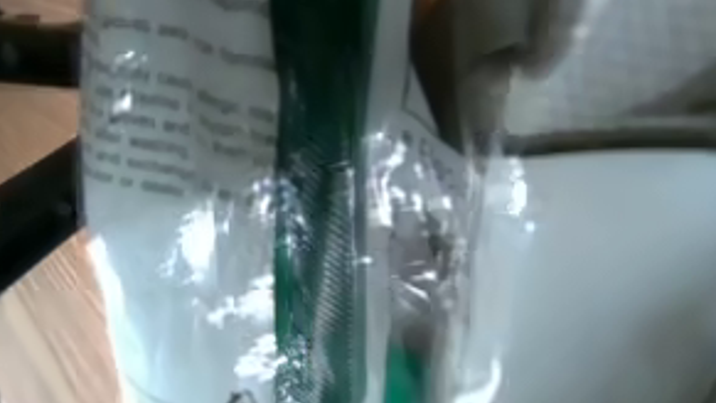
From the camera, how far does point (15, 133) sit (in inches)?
12.27

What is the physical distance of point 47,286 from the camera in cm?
33.0

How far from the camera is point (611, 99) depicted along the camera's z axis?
0.204ft

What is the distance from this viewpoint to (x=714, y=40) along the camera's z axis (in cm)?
5.7

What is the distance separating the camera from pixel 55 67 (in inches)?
5.23

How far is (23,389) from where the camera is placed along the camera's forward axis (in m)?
0.48

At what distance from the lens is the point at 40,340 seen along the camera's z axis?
38.2 cm
